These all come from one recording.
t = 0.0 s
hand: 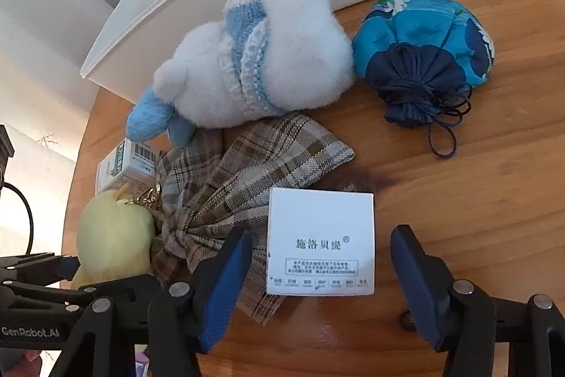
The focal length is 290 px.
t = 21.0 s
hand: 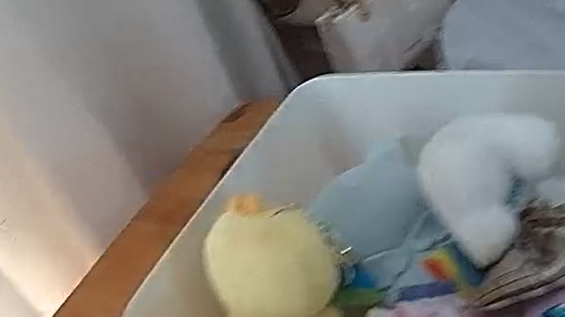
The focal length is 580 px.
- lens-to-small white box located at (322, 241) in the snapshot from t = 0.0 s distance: 9.9 centimeters
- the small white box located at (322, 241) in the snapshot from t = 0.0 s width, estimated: 3.9 centimeters
